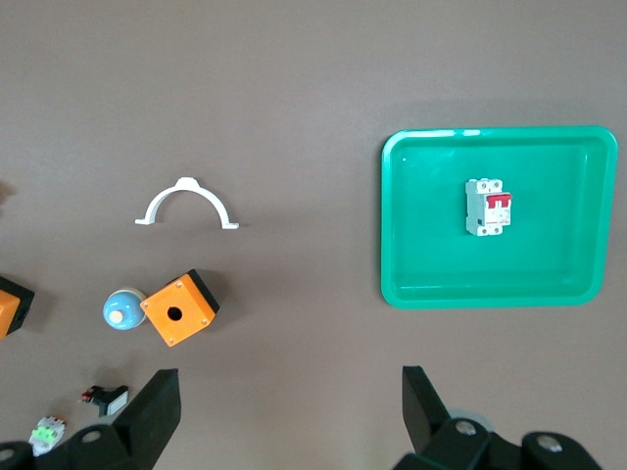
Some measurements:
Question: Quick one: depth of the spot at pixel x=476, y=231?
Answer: About 0.537m from the camera.

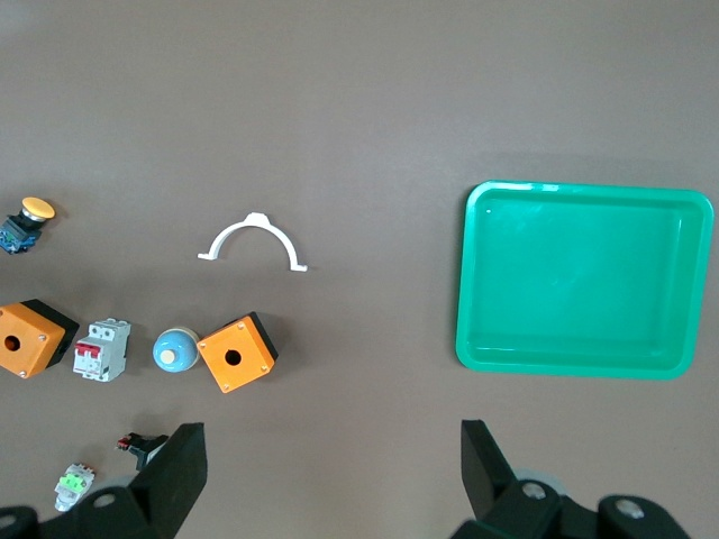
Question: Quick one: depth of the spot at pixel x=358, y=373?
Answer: About 0.636m from the camera.

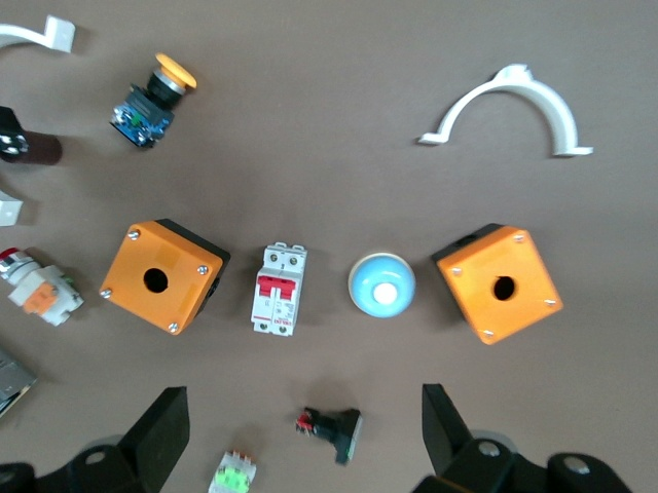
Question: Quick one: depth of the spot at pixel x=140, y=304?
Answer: About 0.338m from the camera.

